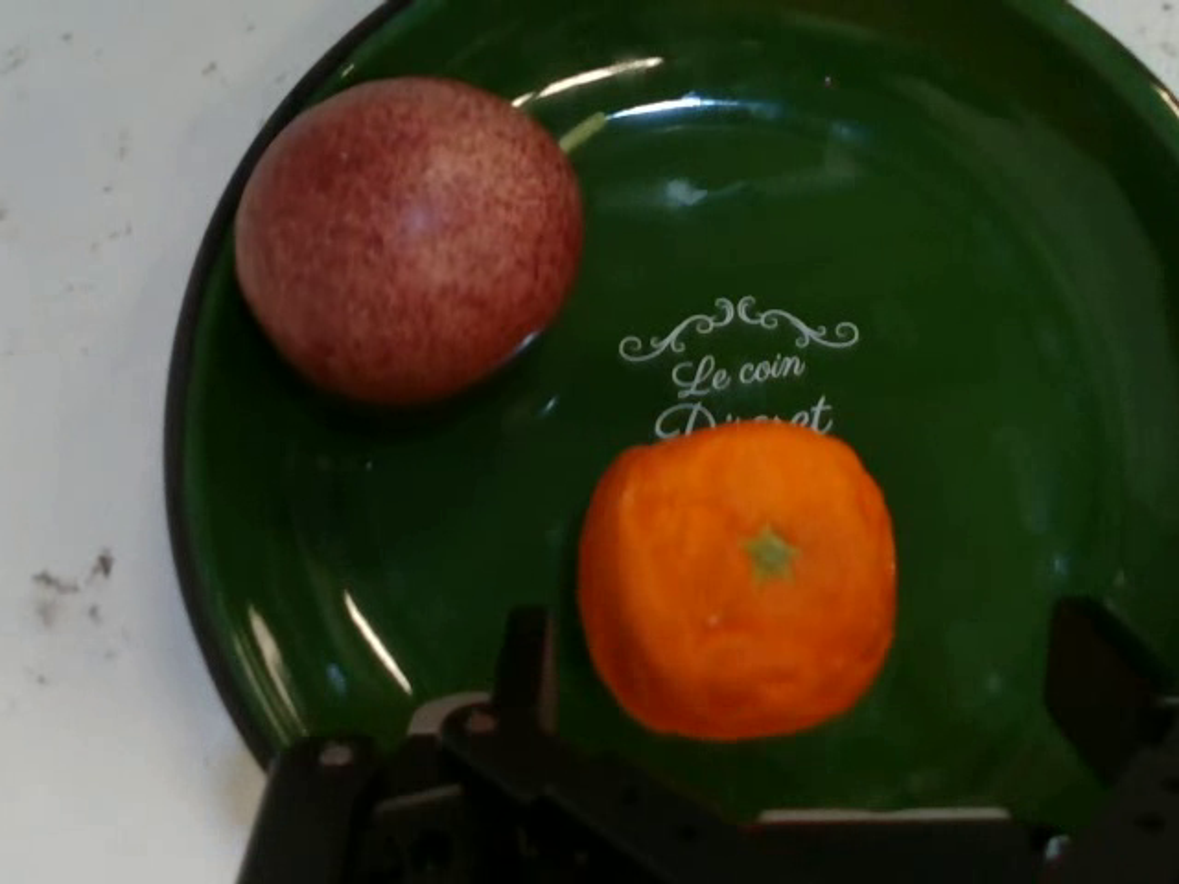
Working right-to-left across the frame, which of the orange fruit at pixel (739, 560) and the speckled red fruit at pixel (411, 212) gets handled last, the orange fruit at pixel (739, 560) or the speckled red fruit at pixel (411, 212)? The speckled red fruit.
If the speckled red fruit at pixel (411, 212) were nudged slightly to the right from the camera's view, would the speckled red fruit at pixel (411, 212) and the orange fruit at pixel (739, 560) end up further apart or closer together? Closer together.
